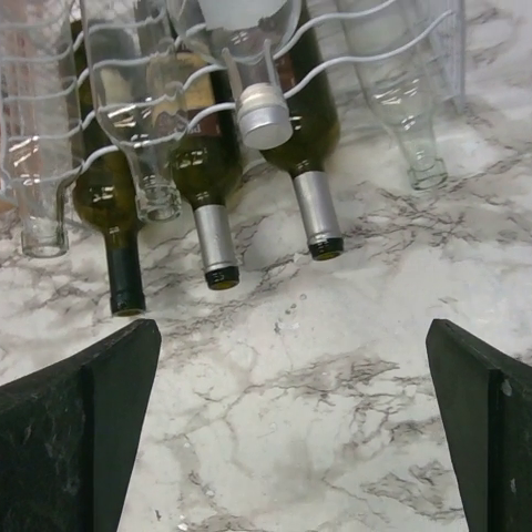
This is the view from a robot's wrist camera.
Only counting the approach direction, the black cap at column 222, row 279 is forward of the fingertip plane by 6.4 in.
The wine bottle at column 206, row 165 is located 11.4 in from the end effector's fingertips.
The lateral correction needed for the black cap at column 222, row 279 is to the left.
